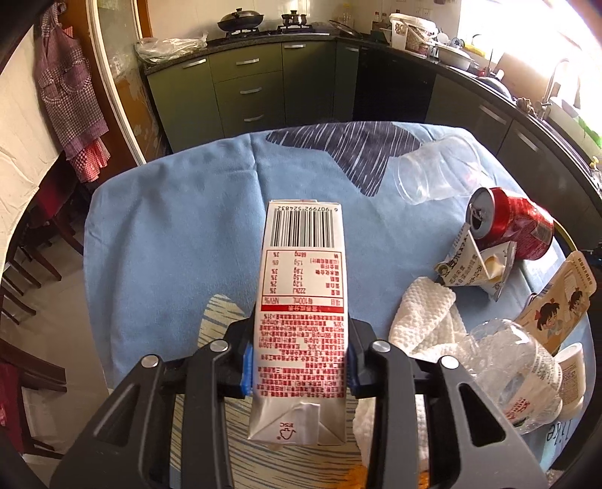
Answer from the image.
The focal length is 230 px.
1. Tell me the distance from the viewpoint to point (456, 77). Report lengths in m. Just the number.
0.577
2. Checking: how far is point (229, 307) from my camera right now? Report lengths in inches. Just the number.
6.7
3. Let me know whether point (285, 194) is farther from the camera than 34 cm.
Nope
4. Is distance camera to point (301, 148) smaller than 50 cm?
Yep
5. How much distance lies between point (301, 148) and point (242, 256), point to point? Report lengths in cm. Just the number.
15.4
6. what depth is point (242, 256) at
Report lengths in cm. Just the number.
19.6
